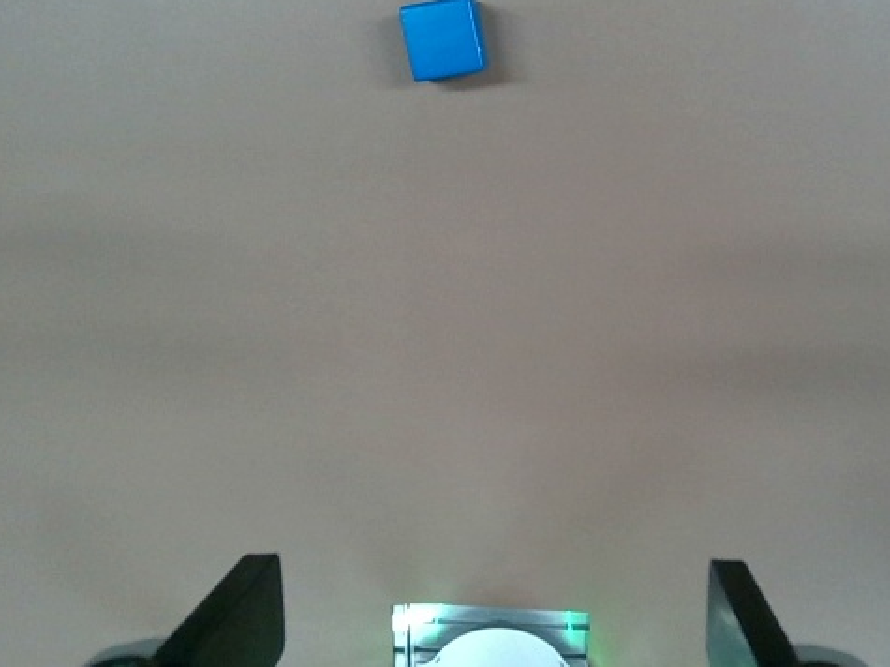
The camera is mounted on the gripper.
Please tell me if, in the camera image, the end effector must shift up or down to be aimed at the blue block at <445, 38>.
Up
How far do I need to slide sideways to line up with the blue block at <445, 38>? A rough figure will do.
Left by 59 mm
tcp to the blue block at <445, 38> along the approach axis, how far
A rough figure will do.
356 mm
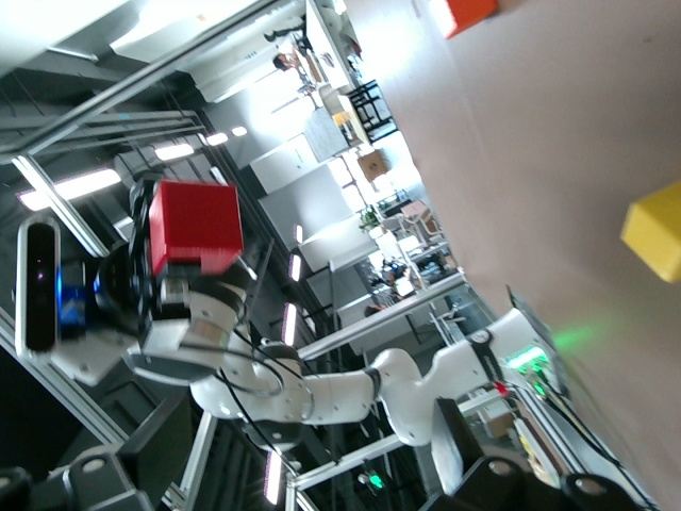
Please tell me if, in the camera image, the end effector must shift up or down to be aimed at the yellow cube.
Up
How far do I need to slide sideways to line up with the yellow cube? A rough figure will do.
Right by 231 mm
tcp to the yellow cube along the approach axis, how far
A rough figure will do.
132 mm
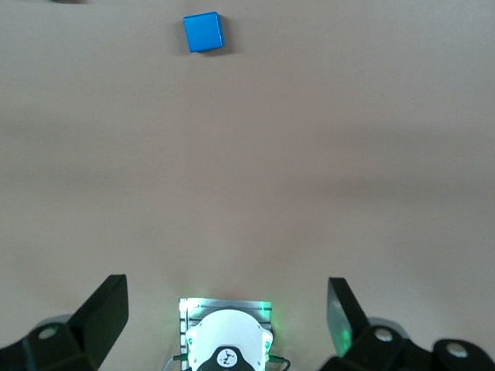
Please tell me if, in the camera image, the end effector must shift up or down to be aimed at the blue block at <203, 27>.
Up
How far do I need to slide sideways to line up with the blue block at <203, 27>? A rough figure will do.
Left by 59 mm
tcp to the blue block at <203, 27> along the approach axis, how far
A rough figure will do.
355 mm
